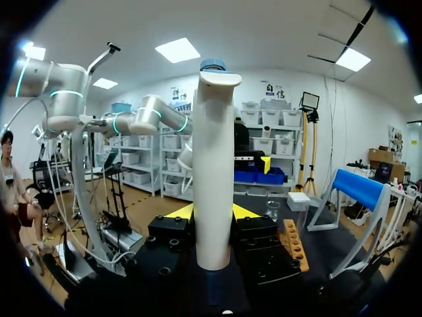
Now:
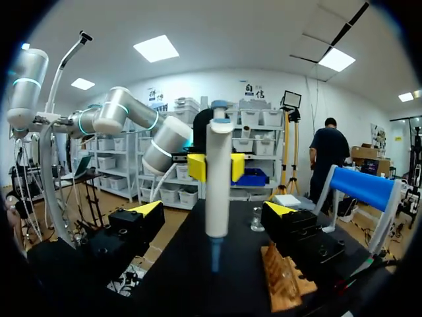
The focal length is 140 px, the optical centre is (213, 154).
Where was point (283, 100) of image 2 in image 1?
[302, 101]
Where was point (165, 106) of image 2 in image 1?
[189, 105]
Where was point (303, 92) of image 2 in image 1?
[322, 93]
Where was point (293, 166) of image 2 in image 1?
[311, 166]
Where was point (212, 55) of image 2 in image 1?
[233, 56]
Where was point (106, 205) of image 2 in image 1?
[128, 198]
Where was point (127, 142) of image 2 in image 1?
[152, 139]
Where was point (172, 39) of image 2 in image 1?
[193, 41]
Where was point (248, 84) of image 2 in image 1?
[268, 84]
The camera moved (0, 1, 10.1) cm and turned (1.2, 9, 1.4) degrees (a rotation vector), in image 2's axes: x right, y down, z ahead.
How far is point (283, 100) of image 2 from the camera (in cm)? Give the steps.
Match in image 1: (302, 101)
Lens distortion: too large to triangulate
Estimated depth ≈ 153.1 cm
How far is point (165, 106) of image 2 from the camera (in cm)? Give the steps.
Match in image 1: (189, 105)
Lens distortion: small
Without the rotation = (189, 105) rotated by (-1.2, -9, -1.4) degrees = (165, 107)
Disparity in y = 107 - 106 = 1 px, too small to triangulate
Estimated depth ≈ 255.4 cm
